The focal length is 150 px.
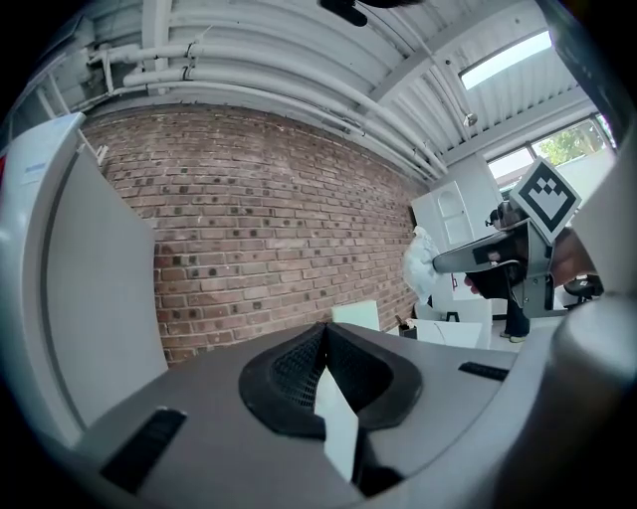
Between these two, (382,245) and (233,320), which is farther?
(382,245)

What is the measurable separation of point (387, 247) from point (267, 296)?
1.03 meters

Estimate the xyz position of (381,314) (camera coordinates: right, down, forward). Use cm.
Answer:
(45.6, 46.7, 105.5)

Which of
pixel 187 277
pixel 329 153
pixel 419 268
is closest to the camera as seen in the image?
pixel 419 268

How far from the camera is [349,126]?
110.6 cm

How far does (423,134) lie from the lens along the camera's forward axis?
1.61 metres

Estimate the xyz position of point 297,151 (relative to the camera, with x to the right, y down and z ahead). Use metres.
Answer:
(-0.175, -0.724, 0.939)

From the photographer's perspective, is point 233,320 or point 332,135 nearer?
point 233,320

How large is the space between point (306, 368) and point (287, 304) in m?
0.69

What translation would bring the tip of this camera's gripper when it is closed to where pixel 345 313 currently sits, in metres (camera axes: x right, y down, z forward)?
(0.118, 0.262, 0.639)

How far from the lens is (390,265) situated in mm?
1214

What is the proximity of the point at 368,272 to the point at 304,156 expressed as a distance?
0.96 metres

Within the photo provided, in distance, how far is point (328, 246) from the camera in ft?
3.02

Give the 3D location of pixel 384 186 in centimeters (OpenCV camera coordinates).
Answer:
(66.0, -70.9, 143.8)

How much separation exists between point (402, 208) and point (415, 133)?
1.27m

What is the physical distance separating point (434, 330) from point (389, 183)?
58.80 inches

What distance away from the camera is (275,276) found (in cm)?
72.0

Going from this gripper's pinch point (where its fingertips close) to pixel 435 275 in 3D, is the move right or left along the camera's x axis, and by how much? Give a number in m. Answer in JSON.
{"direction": "right", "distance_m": 0.155}

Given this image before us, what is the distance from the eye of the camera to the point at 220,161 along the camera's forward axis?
658 millimetres

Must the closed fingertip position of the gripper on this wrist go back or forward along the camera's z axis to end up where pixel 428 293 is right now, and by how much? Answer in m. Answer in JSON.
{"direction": "forward", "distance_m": 0.079}

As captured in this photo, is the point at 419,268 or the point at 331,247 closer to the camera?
the point at 419,268

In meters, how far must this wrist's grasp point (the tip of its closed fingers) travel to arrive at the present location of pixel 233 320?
0.67

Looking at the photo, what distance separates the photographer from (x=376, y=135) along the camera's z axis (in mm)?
1263

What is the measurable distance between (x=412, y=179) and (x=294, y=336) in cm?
268.3

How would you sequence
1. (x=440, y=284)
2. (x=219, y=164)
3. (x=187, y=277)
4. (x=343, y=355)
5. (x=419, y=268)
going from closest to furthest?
1. (x=343, y=355)
2. (x=419, y=268)
3. (x=187, y=277)
4. (x=219, y=164)
5. (x=440, y=284)

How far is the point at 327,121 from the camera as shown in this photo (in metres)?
1.09

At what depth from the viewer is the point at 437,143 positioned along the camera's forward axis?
69.18 inches
